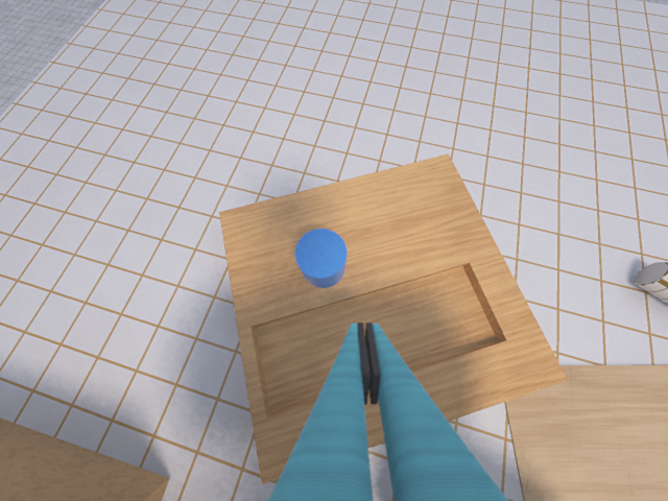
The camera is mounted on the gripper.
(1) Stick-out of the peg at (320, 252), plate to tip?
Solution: approximately 2.6 cm
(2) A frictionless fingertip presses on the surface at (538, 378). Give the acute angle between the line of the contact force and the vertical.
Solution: approximately 0°
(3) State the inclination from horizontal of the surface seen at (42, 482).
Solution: approximately 90°
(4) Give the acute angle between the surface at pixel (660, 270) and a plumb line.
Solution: approximately 1°
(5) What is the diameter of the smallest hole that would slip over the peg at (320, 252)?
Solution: approximately 2.6 cm
